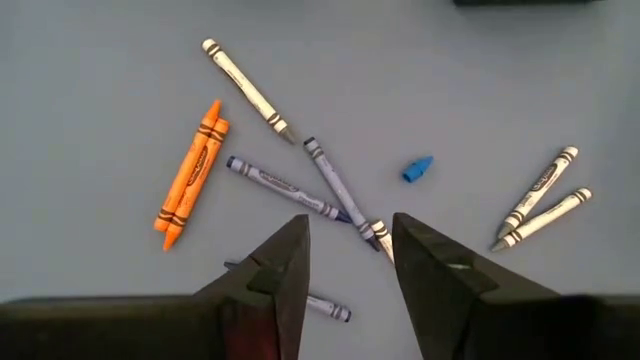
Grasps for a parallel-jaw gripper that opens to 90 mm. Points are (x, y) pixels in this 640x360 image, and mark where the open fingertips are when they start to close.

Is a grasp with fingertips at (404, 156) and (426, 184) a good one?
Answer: Yes

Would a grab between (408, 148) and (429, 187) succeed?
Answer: Yes

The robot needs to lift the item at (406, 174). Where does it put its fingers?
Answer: [[399, 149], [433, 189]]

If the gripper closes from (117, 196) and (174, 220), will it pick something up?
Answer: No

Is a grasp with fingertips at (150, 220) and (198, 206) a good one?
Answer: No

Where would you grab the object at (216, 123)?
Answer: [[166, 163], [221, 187]]

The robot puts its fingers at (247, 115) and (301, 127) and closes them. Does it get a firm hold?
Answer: No

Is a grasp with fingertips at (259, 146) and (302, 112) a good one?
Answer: Yes

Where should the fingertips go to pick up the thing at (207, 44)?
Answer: [[233, 108], [268, 80]]

